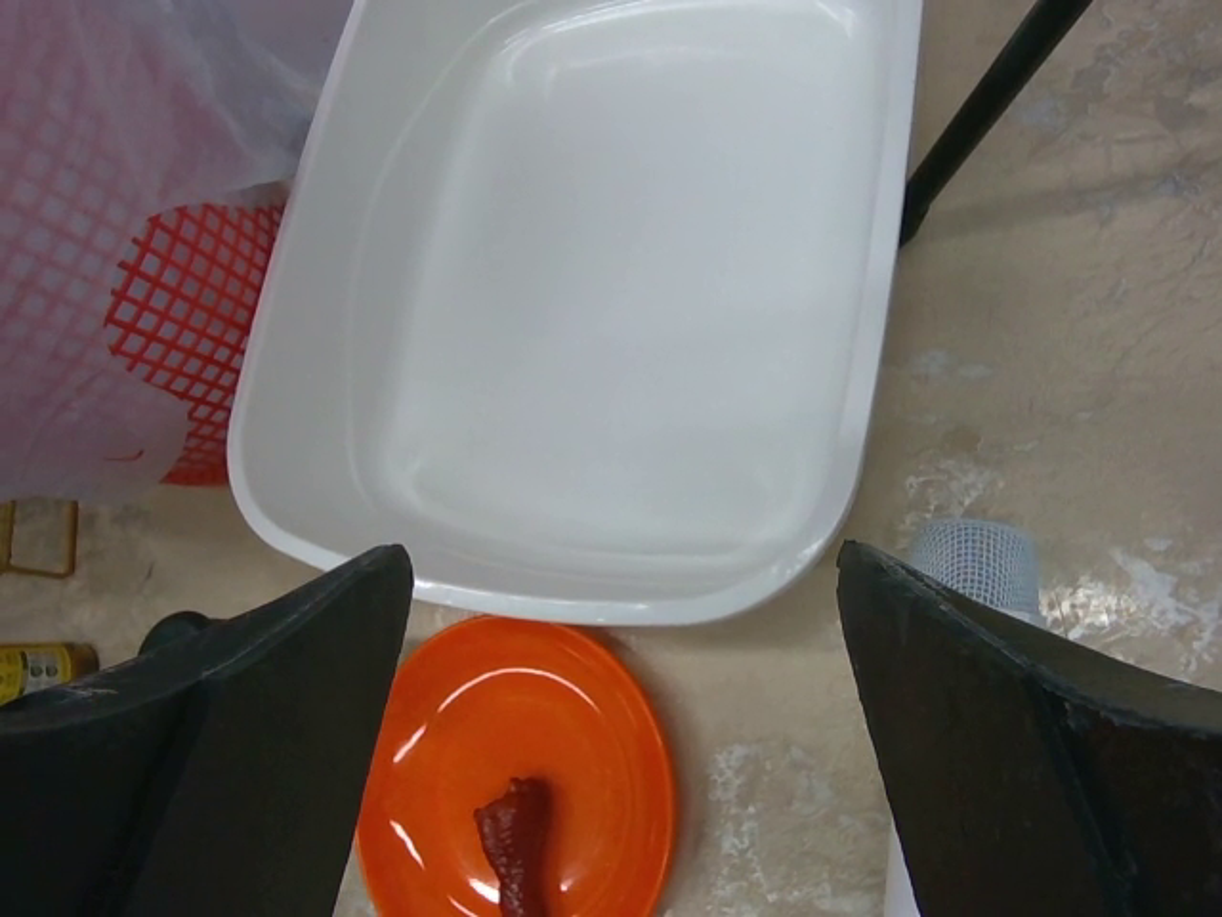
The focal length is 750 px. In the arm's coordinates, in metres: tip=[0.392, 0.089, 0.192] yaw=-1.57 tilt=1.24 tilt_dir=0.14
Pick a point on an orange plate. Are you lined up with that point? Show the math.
Orange plate: pixel (503, 698)
Where the gripper would land if lowered vertically: (737, 622)
Gap right in the image ≈ -0.124 m
Gap up in the image ≈ -0.017 m
Image right, in the arm's axes = (cos(yaw), sin(yaw)) = (cos(-1.57), sin(-1.57)) = (0.001, -1.000)
Image up, in the arm's axes = (-sin(yaw), cos(yaw)) = (1.000, 0.001)
Move = gap right * image right + gap up * image up = -0.124 * (0.001, -1.000) + (-0.017) * (1.000, 0.001) = (-0.017, 0.124) m
Target = tip + move = (0.392, 0.089) + (-0.017, 0.124) = (0.375, 0.213) m
Length of the move = sqrt((-0.017)^2 + 0.124^2) = 0.125 m
Lined up (within 0.02 m)? 0.125 >= 0.02, so no
